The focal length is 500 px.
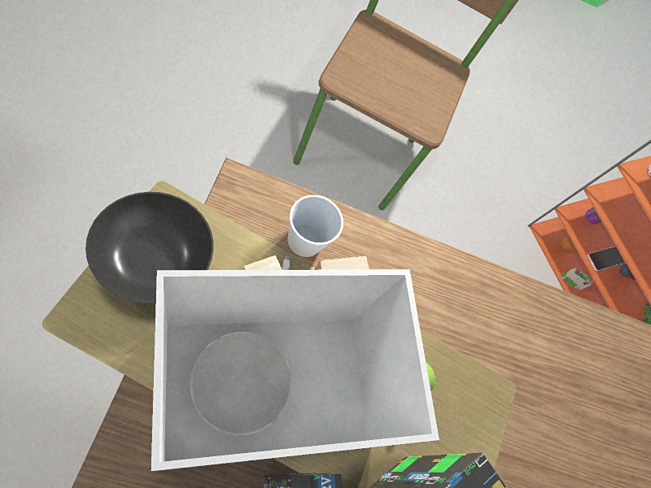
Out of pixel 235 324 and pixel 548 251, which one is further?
pixel 548 251

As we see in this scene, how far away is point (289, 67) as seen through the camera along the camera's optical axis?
2.159 meters

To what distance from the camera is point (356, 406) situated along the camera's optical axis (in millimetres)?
765

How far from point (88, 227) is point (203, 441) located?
119.5cm

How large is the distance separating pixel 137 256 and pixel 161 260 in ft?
0.115

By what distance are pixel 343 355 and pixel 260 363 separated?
0.434ft

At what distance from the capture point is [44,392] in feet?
4.732

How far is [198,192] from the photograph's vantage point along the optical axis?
181.7 cm

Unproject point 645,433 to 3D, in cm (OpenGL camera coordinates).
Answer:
(56.0, -33.1, -88.2)

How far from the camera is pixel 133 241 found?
2.541ft

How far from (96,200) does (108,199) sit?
0.038m

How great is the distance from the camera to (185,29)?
2.094 metres

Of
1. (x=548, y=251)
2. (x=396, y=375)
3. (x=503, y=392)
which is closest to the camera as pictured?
(x=396, y=375)

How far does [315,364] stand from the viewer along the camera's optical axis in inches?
30.45

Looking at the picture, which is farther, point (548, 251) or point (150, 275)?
point (548, 251)

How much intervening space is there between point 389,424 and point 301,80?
175.9cm

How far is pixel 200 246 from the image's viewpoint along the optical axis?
0.777 meters

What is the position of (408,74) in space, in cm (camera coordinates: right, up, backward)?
(27.8, 56.5, -168.0)

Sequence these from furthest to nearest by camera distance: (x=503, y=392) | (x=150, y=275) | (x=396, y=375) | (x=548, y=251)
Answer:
1. (x=548, y=251)
2. (x=503, y=392)
3. (x=150, y=275)
4. (x=396, y=375)

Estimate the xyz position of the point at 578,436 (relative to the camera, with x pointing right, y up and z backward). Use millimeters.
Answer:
(425, -323, -846)

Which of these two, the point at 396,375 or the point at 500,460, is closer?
the point at 396,375

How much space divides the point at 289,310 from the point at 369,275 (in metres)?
0.163

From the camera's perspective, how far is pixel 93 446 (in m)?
0.659
